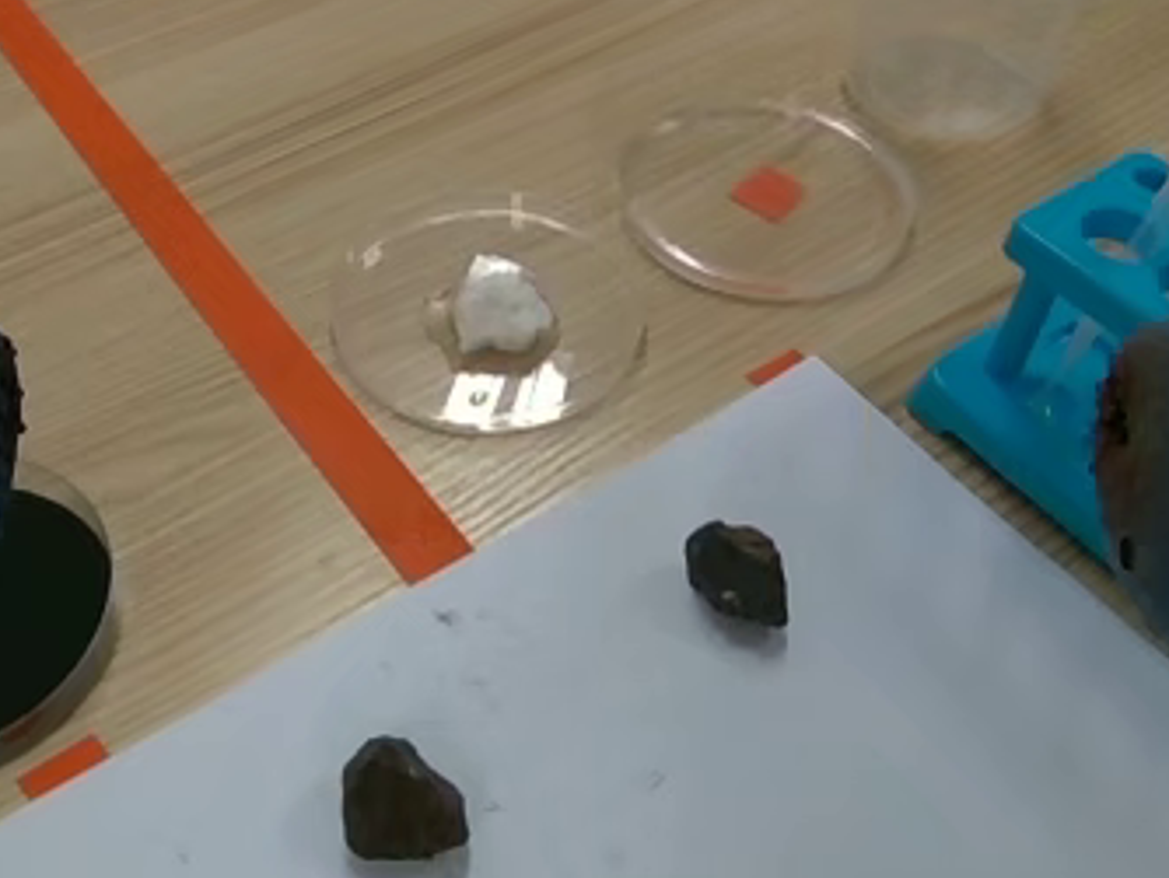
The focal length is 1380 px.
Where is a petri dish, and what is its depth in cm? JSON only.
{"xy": [397, 281], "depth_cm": 41.6}
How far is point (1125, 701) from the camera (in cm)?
31.8
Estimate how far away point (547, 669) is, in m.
0.327
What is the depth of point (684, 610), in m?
0.337
